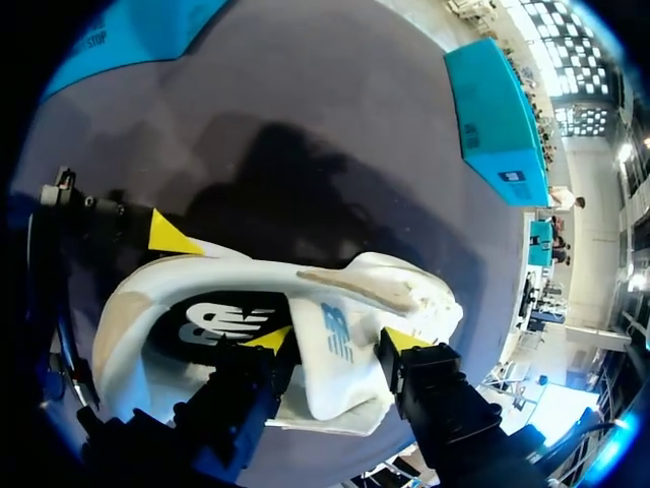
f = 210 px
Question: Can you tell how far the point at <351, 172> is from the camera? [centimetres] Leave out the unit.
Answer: 19

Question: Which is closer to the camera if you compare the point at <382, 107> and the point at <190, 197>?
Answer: point at <190, 197>

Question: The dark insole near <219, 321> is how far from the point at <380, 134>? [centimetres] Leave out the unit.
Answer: 22

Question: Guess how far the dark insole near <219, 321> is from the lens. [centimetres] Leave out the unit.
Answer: 10

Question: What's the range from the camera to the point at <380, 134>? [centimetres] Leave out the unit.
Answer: 20

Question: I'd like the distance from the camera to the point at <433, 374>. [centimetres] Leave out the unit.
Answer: 7

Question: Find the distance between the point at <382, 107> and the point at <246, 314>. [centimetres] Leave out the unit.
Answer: 24

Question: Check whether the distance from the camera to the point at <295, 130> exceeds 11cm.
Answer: yes

